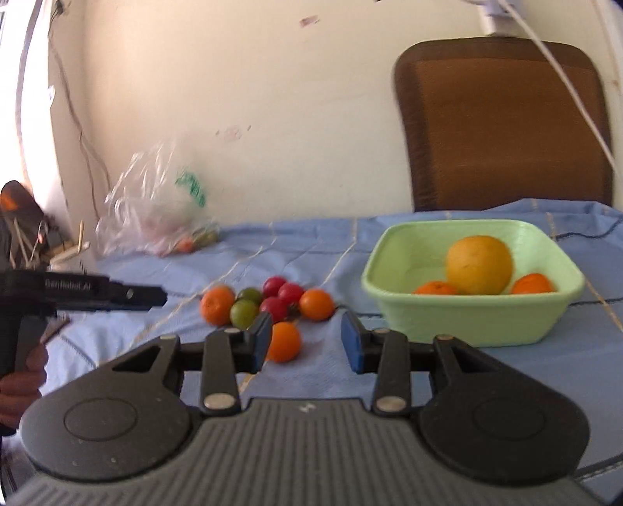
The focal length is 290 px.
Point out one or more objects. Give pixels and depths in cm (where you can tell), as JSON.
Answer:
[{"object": "white cable", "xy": [561, 74]}, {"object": "big yellow-orange fruit", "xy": [479, 265], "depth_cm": 19.5}, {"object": "light green basket", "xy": [397, 308], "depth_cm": 18.2}, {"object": "small orange", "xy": [284, 341], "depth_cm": 20.5}]

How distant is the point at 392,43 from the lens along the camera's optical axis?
35.4 cm

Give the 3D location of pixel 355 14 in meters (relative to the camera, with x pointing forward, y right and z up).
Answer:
(0.352, 0.083, 0.379)

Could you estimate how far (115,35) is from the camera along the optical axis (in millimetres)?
521

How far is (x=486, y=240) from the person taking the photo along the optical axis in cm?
20.3

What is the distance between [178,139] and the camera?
57.2cm

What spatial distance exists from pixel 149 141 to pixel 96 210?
0.339 metres

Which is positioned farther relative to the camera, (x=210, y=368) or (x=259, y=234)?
(x=259, y=234)

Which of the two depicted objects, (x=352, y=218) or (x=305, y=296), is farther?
(x=352, y=218)

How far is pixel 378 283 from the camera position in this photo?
0.229m

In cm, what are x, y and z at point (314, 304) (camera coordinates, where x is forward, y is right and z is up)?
(25.3, 0.9, -4.9)

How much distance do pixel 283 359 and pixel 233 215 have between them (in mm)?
446

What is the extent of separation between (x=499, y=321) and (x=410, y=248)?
6.55 inches

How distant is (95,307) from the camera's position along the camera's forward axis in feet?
0.541

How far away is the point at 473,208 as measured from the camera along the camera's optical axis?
390 millimetres

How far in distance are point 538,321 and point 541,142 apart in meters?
0.328

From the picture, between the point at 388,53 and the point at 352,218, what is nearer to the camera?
the point at 388,53

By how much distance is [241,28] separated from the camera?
0.427 meters
